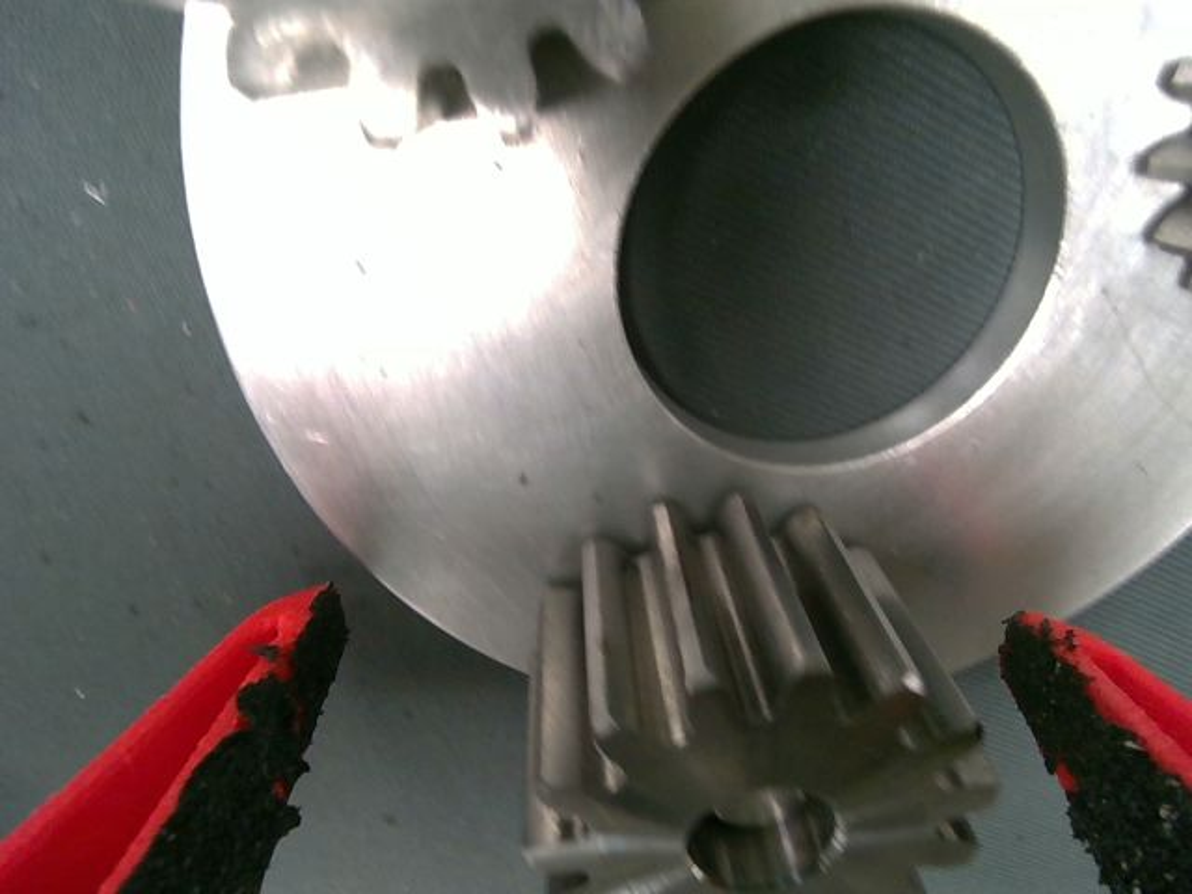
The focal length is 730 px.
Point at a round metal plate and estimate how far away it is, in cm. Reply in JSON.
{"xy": [449, 392], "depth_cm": 8.5}
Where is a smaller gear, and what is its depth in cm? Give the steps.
Pixel: (751, 725)
Edge pixels: (533, 695), (960, 695)
Size in the image = 960 - 533 = 427 px
Actual size ≈ 4.6 cm
Depth = focal length × actual size / size in the image = 730 × 4.6 / 427 = 7.9 cm
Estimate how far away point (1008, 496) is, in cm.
9.9
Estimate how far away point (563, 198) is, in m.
0.076
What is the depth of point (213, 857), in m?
0.065
